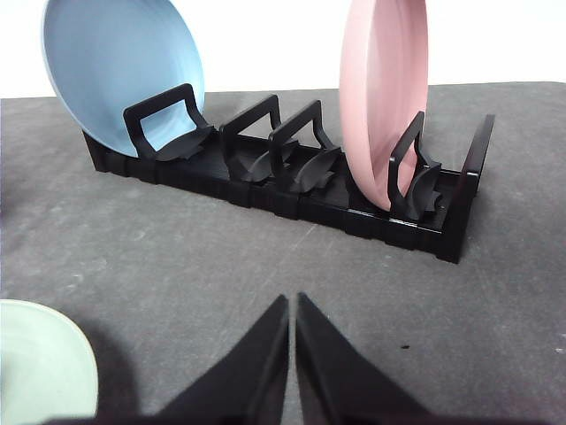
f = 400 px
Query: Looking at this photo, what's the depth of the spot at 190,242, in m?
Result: 0.348
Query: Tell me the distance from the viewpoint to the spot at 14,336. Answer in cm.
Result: 25.3
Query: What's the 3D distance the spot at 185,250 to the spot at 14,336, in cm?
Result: 12.9
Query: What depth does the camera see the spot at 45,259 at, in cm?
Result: 33.5
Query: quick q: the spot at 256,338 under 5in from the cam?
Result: yep
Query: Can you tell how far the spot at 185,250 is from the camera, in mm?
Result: 338
